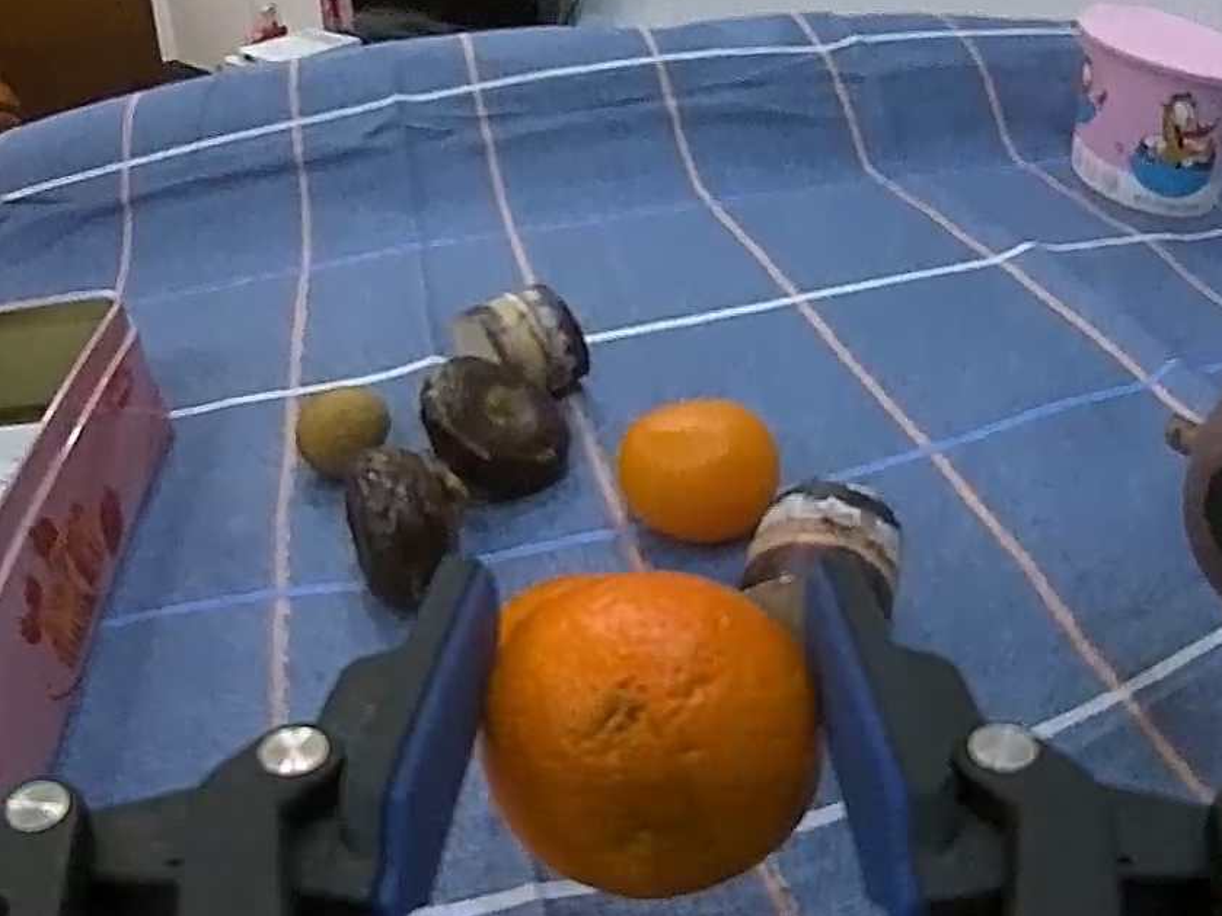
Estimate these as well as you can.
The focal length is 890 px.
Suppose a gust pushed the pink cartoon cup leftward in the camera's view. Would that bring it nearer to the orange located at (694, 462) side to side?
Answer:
yes
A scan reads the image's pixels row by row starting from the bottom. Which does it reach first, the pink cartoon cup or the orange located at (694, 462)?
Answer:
the orange
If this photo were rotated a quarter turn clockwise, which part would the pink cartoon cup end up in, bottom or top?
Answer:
bottom
